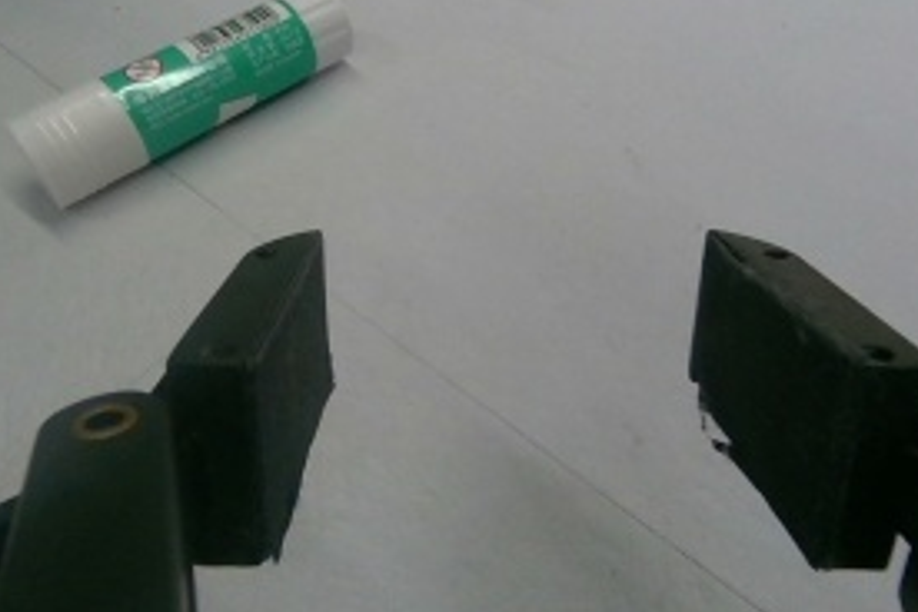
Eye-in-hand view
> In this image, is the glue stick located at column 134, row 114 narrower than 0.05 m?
Yes.
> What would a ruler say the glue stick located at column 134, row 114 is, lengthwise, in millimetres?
94 mm.
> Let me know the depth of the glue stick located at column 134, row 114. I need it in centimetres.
18.6 cm.
